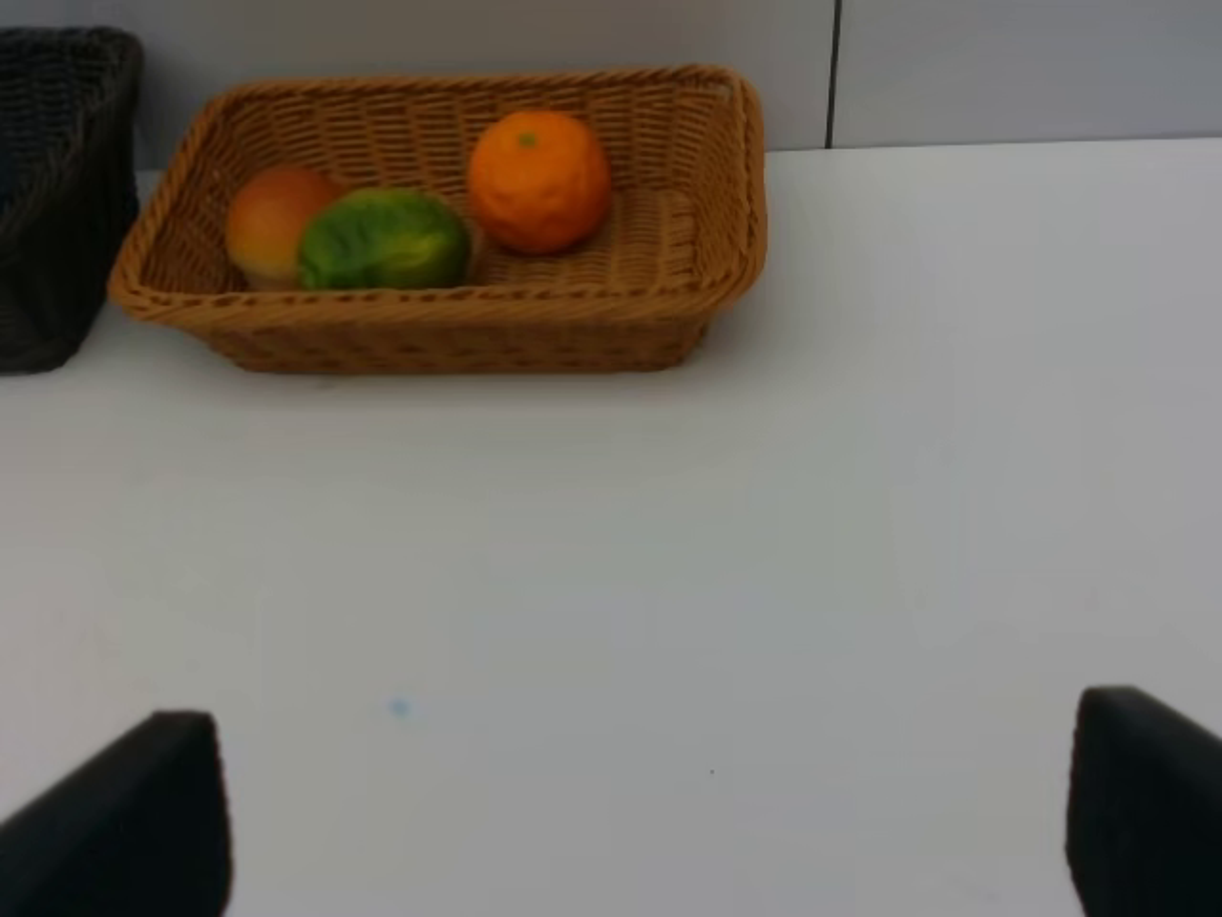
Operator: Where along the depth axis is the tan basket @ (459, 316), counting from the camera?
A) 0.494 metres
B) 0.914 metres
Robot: A) 0.494 metres
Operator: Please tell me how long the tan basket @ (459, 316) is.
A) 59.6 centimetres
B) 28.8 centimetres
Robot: B) 28.8 centimetres
